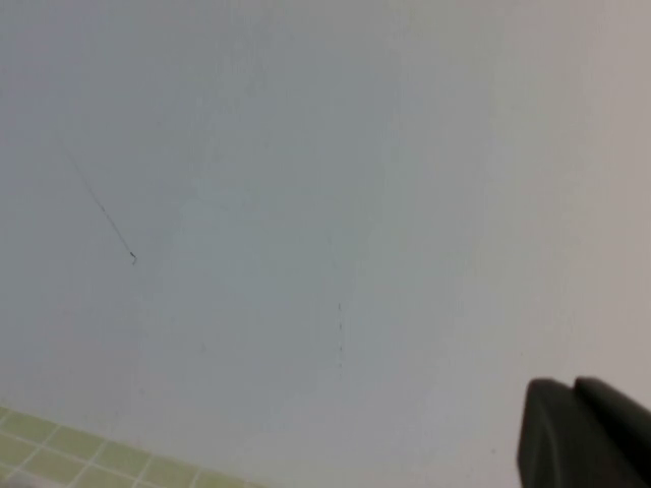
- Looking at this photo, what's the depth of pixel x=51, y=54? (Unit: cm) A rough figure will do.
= 49
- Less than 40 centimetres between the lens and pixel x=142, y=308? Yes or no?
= No
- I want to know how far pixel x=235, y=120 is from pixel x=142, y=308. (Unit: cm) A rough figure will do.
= 19
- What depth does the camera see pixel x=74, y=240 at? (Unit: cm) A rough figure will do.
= 55
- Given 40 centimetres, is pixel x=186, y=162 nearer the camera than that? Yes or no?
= No
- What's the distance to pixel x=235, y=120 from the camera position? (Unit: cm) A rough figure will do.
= 50
